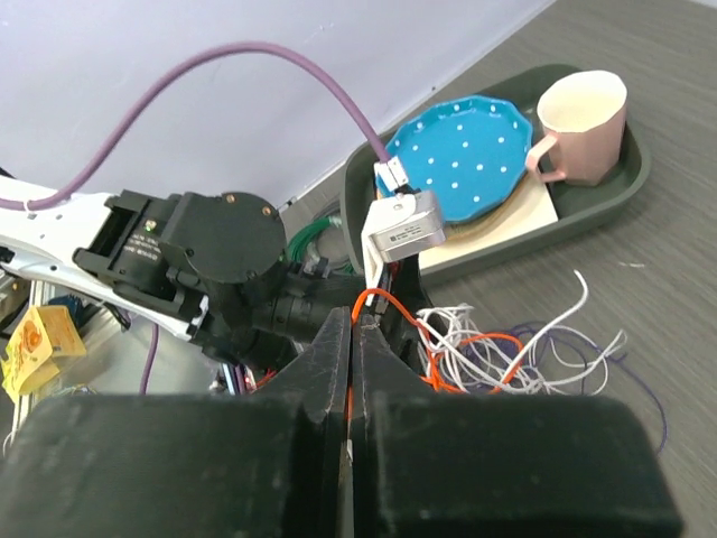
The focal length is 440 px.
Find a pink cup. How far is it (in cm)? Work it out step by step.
Location: (584, 107)
Endpoints: (568, 181), (587, 72)
Apparent size = √((587 − 568)² + (181 − 72)²) = 111 px
Actual size ≈ 11.5 cm
Distance from the camera = focal length × actual size / apparent size = 440 × 11.5 / 111 = 45.6 cm
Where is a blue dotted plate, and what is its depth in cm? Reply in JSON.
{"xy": [464, 150], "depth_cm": 55.1}
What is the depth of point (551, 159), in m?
0.487
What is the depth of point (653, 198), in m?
0.480
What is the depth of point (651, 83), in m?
0.550
